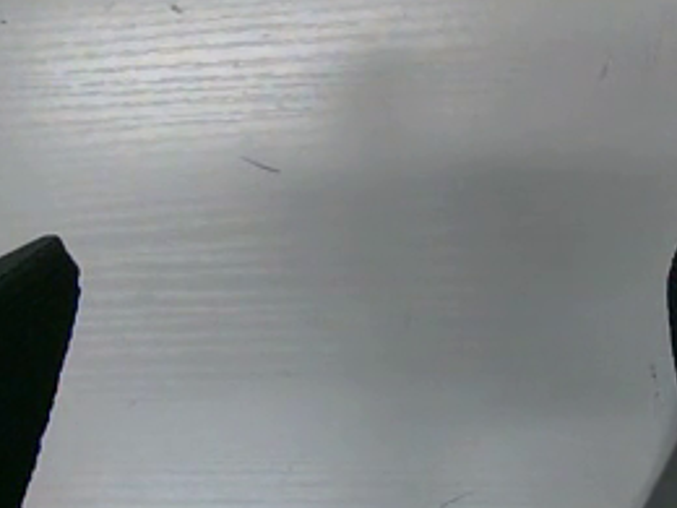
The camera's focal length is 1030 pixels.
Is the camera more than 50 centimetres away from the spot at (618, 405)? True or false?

False.

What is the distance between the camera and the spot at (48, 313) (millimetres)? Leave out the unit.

142

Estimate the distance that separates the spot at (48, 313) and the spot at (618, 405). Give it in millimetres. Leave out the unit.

244

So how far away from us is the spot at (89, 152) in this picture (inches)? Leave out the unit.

13.2

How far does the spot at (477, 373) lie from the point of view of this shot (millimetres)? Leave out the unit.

342

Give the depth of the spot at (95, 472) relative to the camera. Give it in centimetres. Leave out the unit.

35.1

